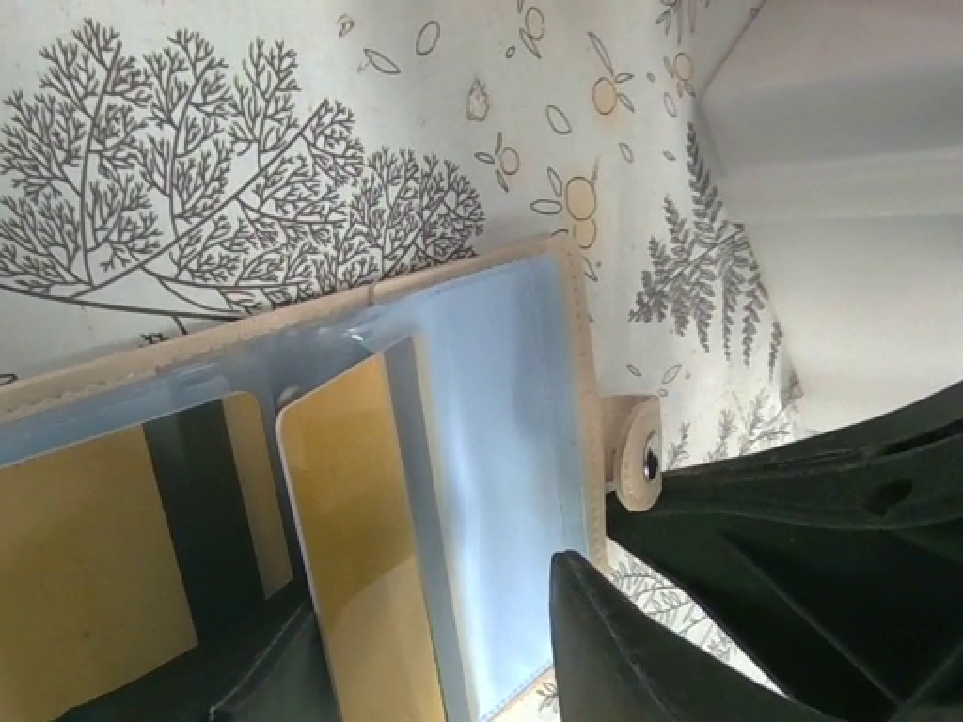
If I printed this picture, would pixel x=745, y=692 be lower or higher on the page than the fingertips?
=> lower
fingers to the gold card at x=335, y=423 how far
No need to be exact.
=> approx 0.04m
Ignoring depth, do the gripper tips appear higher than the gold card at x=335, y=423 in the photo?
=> no
